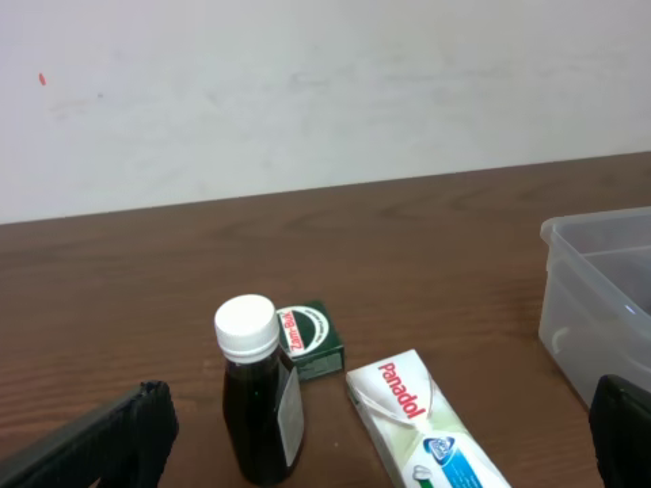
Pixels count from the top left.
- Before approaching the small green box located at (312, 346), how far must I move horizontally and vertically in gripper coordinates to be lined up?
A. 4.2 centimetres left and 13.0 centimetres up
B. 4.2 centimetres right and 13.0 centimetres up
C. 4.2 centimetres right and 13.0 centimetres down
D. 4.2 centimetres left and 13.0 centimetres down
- D.
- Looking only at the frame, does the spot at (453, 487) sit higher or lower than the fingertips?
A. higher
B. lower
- B.
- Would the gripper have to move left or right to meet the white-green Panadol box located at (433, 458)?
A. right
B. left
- A.
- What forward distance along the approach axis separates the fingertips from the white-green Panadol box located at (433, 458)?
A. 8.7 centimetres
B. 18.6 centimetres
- A.
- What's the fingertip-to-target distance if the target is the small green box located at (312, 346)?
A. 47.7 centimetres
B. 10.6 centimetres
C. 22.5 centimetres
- C.
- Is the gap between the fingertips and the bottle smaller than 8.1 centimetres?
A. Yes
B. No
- B.
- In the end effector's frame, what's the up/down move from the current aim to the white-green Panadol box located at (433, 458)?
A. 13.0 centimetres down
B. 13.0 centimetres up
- A.
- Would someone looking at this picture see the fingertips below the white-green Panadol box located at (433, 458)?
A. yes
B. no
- B.
